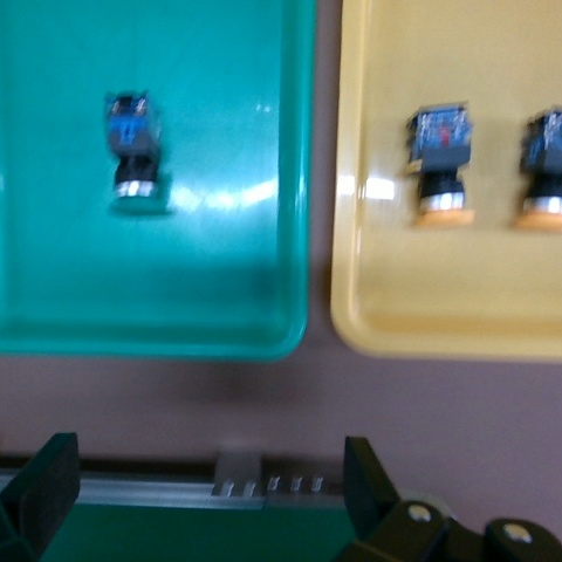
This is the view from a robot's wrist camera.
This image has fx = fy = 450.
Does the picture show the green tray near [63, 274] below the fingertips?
no
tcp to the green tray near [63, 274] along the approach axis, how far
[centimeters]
around 19.0 cm
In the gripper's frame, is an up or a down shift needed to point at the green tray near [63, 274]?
up
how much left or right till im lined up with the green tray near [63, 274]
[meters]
left 0.127 m
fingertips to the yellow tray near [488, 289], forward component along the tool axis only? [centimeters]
around 18.0 cm
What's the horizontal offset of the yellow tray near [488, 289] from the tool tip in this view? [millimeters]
right 196 mm
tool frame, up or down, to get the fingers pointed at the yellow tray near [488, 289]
up
